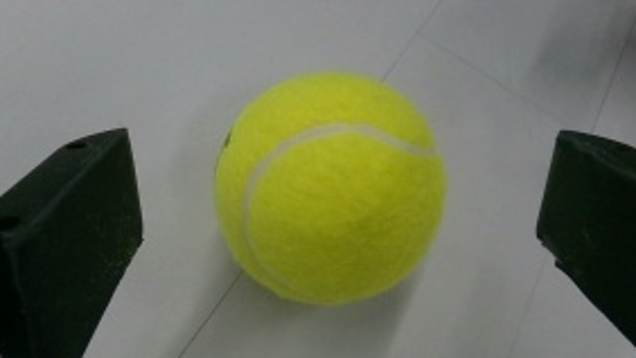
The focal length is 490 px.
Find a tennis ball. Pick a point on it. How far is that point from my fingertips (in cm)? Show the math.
Where the fingertips would meet: at (330, 177), depth ≈ 10.8 cm
Tennis ball: at (328, 185), depth ≈ 11.2 cm
Ahead = object depth - fingertip depth = 11.2 - 10.8 = 0.4 cm
Right of the fingertips ≈ 0.0 cm
Down from the fingertips ≈ 0.2 cm
Distance = √(ahead² + right² + down²) = √(0.4² + 0.0² + 0.2²) = 0.4 cm
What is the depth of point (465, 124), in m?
0.21
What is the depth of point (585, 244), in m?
0.09
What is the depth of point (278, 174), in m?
0.12
